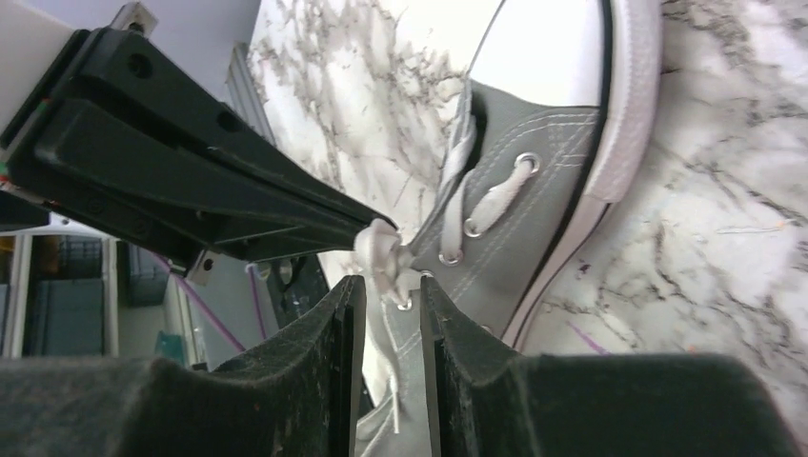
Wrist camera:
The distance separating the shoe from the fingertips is 3.0 in.
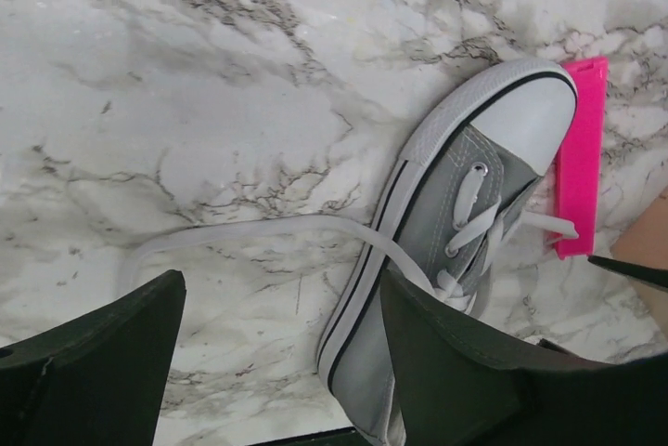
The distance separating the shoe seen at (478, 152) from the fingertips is 5.5 in.
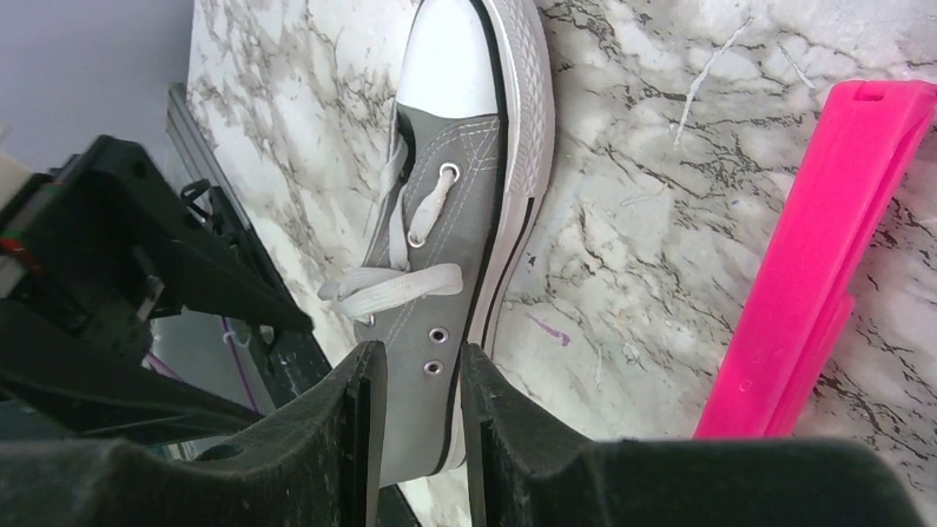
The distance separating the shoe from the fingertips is 4.0 in.
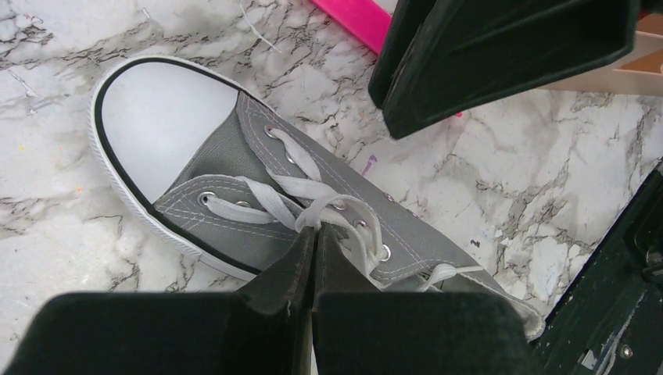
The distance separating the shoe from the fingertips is 2.0 in.
